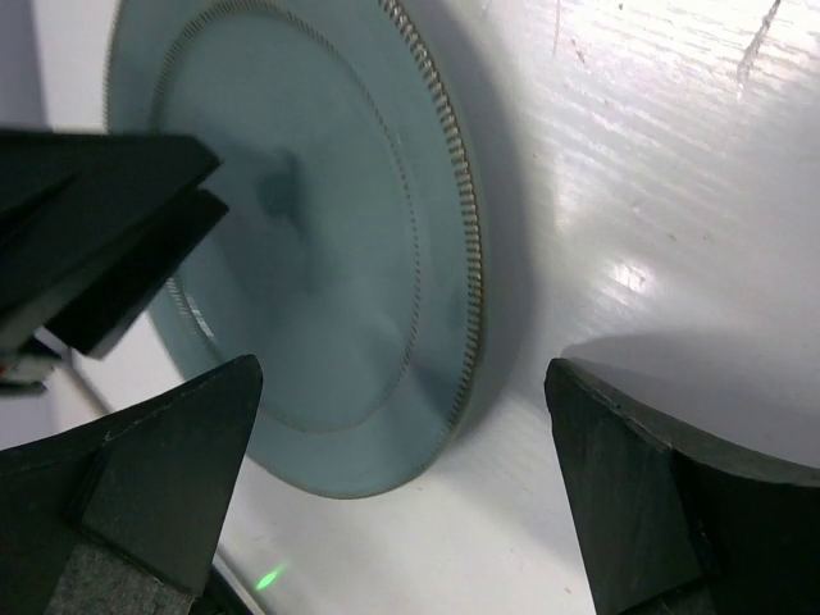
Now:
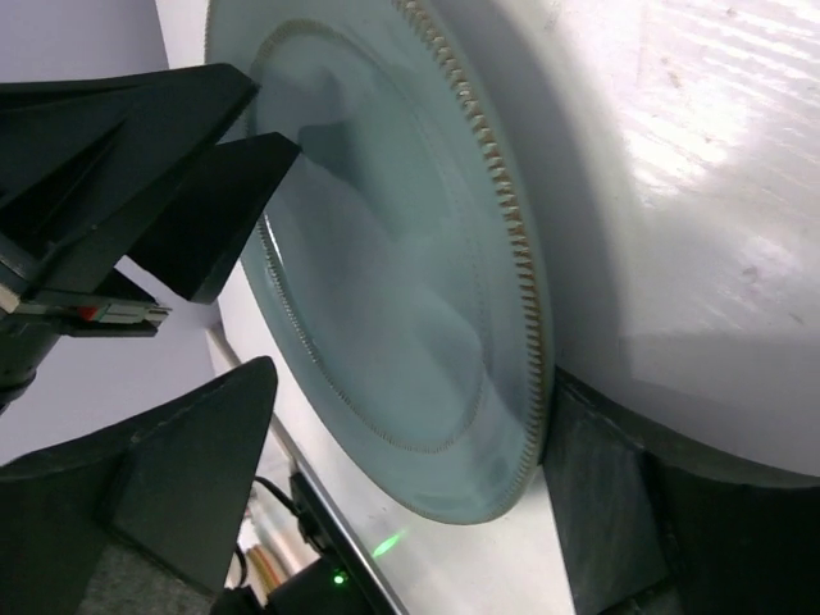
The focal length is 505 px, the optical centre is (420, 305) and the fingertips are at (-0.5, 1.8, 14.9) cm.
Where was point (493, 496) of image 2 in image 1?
[410, 458]
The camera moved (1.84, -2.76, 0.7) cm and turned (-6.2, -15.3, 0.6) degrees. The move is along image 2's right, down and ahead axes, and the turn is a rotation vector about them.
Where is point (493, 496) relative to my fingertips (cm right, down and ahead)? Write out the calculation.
In image 1: (410, 458)
Lens distortion: small
Corrected for the turn = (410, 458) rotated by (6.2, 15.3, -0.6) degrees = (547, 403)
Disparity in y = 403 − 496 = -93 px
Pixels from centre = 403 − 305 = 98 px
Depth = (focal length × move down − pixels from centre × move ahead) ÷ disparity = (505 × (-2.76) − 98 × 0.7) ÷ (-93) = (-1393.8 − 68.6) ÷ (-93) = -1462.4 ÷ (-93) = 15.7 cm
Right of the camera = (x − centre x) × depth ÷ focal length = (493 − 420) × 15.7 ÷ 505 = 2.3 cm
Down from the camera = (y − centre y) × depth ÷ focal length = (496 − 305) × 15.7 ÷ 505 = 5.9 cm
Offset = (right, down, depth) − fingertips = (2.3, 5.9, 15.7) − (-0.5, 1.8, 14.9) = (2.8, 4.1, 0.8) cm
Between the fingers? no
